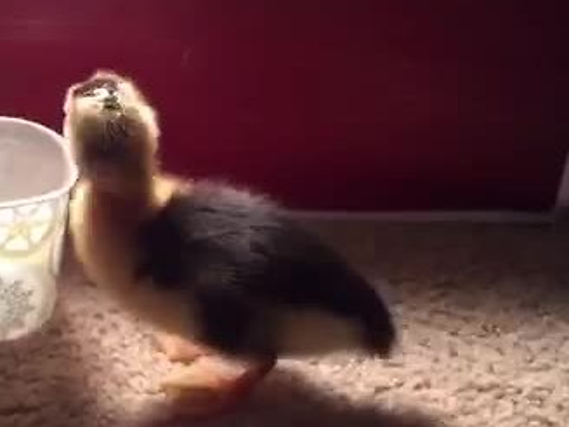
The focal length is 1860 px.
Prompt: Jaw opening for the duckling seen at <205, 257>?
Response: My estimate is 6 centimetres.

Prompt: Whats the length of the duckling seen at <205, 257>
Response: About 13 centimetres.

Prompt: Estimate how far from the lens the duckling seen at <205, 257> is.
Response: 63 centimetres or so.

